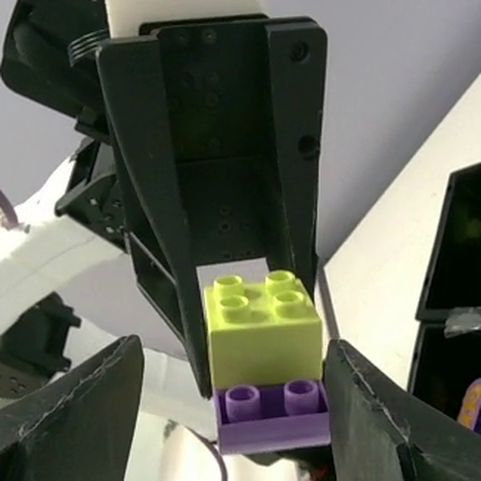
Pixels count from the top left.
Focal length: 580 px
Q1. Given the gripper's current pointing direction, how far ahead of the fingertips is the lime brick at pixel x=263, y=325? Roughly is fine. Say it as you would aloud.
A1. one centimetre

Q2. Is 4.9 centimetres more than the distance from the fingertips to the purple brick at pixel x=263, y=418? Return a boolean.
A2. true

